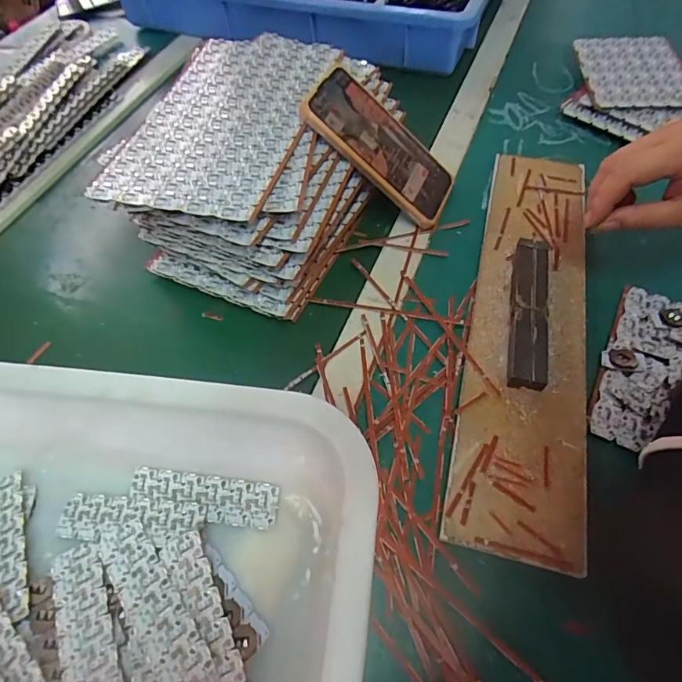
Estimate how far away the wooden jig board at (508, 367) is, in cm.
38.7
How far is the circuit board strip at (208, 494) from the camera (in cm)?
32.3
